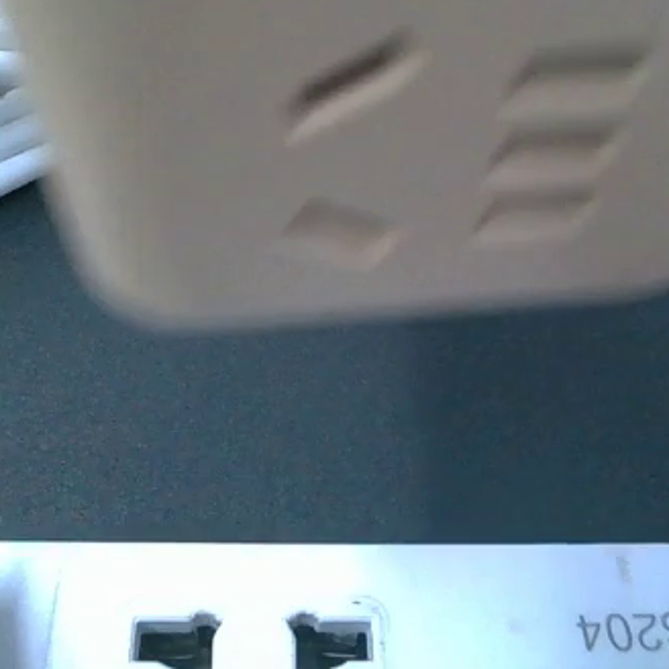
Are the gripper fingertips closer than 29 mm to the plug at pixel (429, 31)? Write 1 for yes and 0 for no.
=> 0
